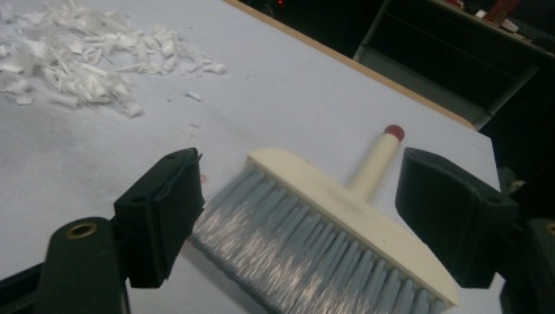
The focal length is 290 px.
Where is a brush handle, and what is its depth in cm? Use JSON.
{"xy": [372, 168], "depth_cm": 26.6}
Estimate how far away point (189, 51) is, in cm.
33.0
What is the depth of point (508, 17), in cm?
128.0
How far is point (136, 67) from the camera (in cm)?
27.3
